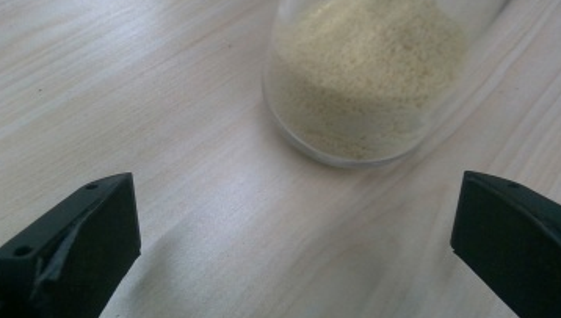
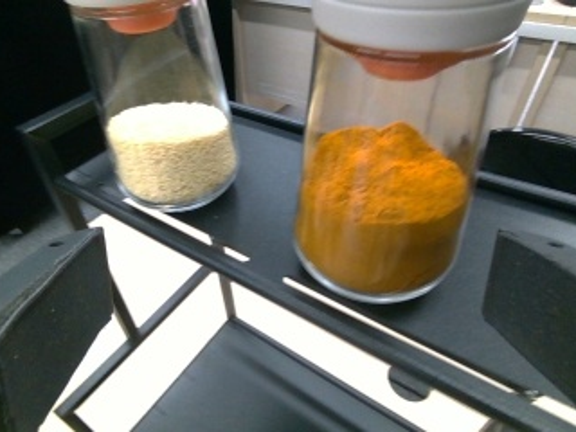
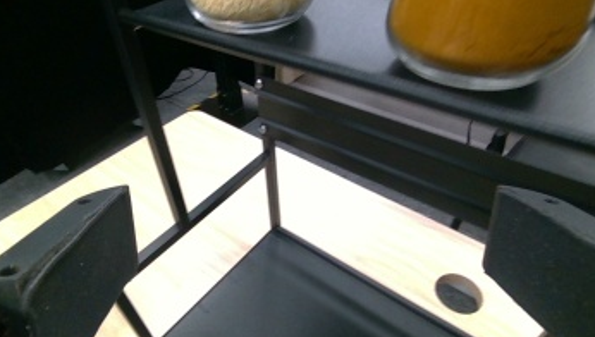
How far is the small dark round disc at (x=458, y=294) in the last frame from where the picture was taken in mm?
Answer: About 396 mm.
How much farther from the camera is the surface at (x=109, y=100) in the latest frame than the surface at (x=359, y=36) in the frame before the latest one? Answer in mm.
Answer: 1272 mm.
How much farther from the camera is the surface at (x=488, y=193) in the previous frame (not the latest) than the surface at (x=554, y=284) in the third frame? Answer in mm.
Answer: 124 mm.
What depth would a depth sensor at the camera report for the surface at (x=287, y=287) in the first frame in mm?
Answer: About 131 mm.
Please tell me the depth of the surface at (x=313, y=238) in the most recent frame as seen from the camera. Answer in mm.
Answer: About 447 mm.
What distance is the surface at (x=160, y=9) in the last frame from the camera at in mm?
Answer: About 200 mm.
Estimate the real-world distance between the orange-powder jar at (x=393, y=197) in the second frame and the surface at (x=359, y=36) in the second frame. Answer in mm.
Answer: About 47 mm.
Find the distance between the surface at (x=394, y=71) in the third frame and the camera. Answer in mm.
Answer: About 136 mm.
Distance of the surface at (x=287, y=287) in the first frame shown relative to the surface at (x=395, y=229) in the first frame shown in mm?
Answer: About 53 mm.
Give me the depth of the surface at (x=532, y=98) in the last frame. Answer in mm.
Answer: About 120 mm.
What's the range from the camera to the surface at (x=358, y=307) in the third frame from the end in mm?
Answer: About 131 mm.
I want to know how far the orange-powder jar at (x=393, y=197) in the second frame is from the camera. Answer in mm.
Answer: About 123 mm.
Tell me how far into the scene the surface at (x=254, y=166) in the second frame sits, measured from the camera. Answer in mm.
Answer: About 220 mm.
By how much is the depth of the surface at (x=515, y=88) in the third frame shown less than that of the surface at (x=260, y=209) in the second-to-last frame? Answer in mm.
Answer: 66 mm.
